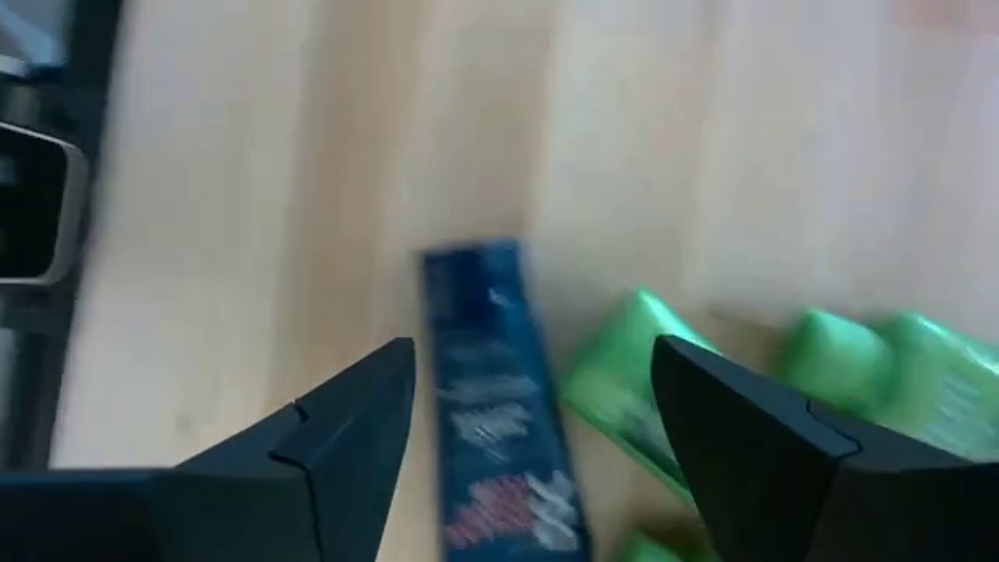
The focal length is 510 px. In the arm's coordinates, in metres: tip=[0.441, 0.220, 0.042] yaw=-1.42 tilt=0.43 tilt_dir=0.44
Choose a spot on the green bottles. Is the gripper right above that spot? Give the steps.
Green bottles: pixel (626, 375)
Spot straight below the gripper: (550, 354)
Gap right in the picture ≈ 0.019 m
Gap up in the picture ≈ -0.005 m
Picture right, in the arm's axes = (cos(yaw), sin(yaw)) = (cos(-1.42), sin(-1.42)) = (0.150, -0.989)
Picture up, in the arm's axes = (-sin(yaw), cos(yaw)) = (0.989, 0.150)
Move = gap right × picture right + gap up × picture up = 0.019 × (0.150, -0.989) + (-0.005) × (0.989, 0.150) = (-0.002, -0.020) m
Goal = tip + move = (0.441, 0.220) + (-0.002, -0.020) = (0.439, 0.200) m
Distance to move = √((-0.002)² + (-0.020)²) = 0.02010 m
Lined up (within 0.02 m)? 0.02010 ≥ 0.02, so no
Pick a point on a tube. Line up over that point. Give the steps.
Tube: pixel (492, 408)
Spot straight below the gripper: (550, 354)
Gap right in the picture ≈ -0.014 m
Gap up in the picture ≈ -0.014 m
Picture right, in the arm's axes = (cos(yaw), sin(yaw)) = (cos(-1.42), sin(-1.42)) = (0.150, -0.989)
Picture up, in the arm's axes = (-sin(yaw), cos(yaw)) = (0.989, 0.150)
Move = gap right × picture right + gap up × picture up = -0.014 × (0.150, -0.989) + (-0.014) × (0.989, 0.150) = (-0.016, 0.012) m
Goal = tip + move = (0.441, 0.220) + (-0.016, 0.012) = (0.425, 0.232) m
Distance to move = √((-0.016)² + 0.012²) = 0.02000 m
Lined up before moving (within 0.02 m)? 0.02000 ≥ 0.02, so no
